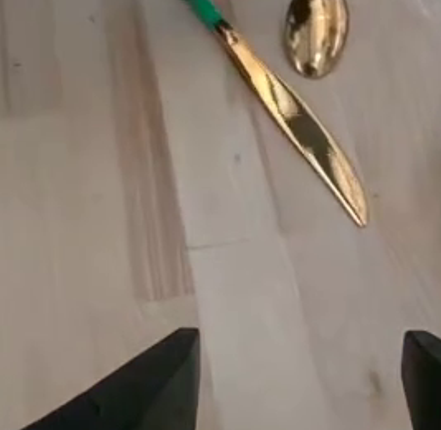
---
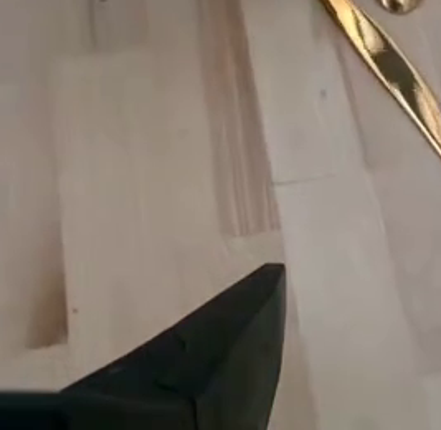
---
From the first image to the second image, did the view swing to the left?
Yes.
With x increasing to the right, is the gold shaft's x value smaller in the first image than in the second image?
Yes.
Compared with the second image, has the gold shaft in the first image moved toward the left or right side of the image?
Left.
